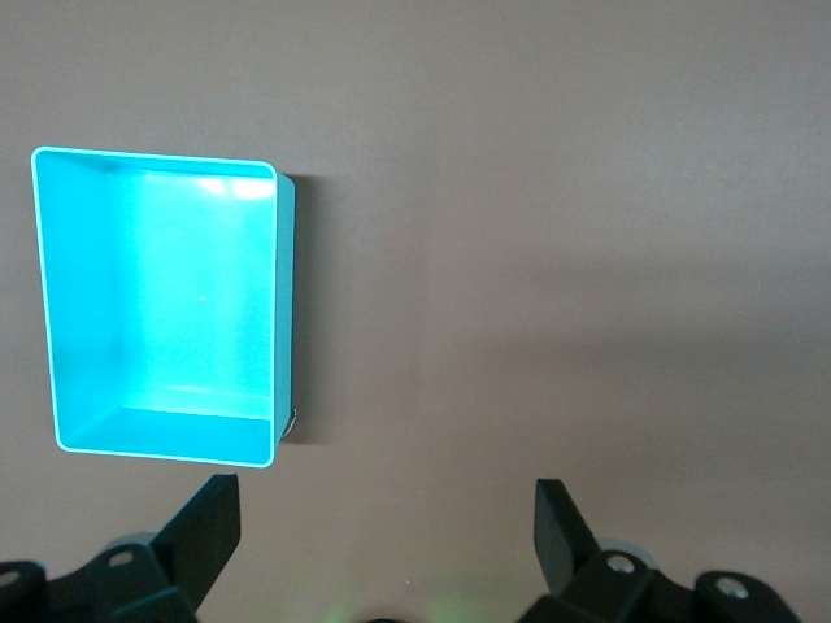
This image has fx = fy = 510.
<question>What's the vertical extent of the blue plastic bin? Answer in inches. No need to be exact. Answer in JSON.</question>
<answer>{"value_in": 4}</answer>
